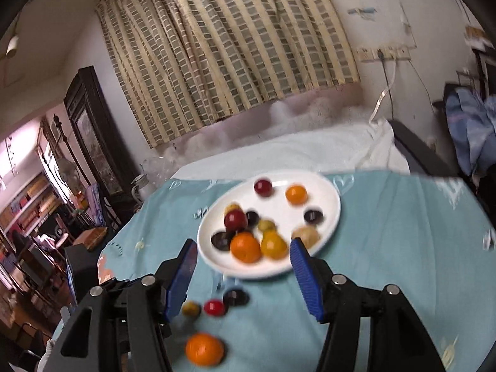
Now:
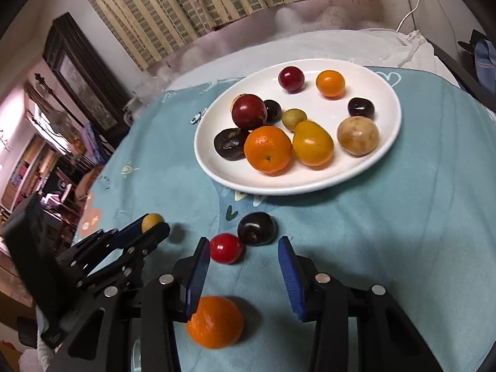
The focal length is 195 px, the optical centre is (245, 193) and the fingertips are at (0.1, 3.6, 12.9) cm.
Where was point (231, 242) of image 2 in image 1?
[218, 305]
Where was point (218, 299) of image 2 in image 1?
[208, 336]
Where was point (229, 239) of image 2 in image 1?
[217, 303]
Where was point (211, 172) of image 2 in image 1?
[208, 259]
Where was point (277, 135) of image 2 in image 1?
[250, 241]
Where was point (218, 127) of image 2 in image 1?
[214, 226]
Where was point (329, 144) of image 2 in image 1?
[283, 247]
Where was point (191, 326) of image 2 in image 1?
[188, 349]
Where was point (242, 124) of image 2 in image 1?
[229, 230]
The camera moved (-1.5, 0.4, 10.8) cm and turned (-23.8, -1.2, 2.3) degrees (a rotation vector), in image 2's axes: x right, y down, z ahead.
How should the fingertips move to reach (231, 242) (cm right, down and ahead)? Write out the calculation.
Same point in image 1: (218, 305)
Lens distortion: too large to triangulate
Depth ≈ 15.5 cm
Right of the camera = (x − centre x) × depth / focal length = (231 − 245) × 15.5 / 195 = -1.1 cm
Down from the camera = (y − centre y) × depth / focal length = (242 − 193) × 15.5 / 195 = 3.9 cm
From the fingertips = (right, down, depth) − fingertips = (-1.1, 3.9, 15.5) − (0.1, 3.6, 12.9) = (-1.2, 0.3, 2.6) cm
Between the fingers? no
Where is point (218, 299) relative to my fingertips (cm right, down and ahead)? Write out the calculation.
Same point in image 1: (208, 336)
Lens distortion: too large to triangulate
Depth ≈ 12.7 cm
Right of the camera ≈ -2.0 cm
Down from the camera ≈ 7.9 cm
From the fingertips = (right, down, depth) − fingertips = (-2.0, 7.9, 12.7) − (0.1, 3.6, 12.9) = (-2.1, 4.3, -0.2) cm
Between the fingers? no
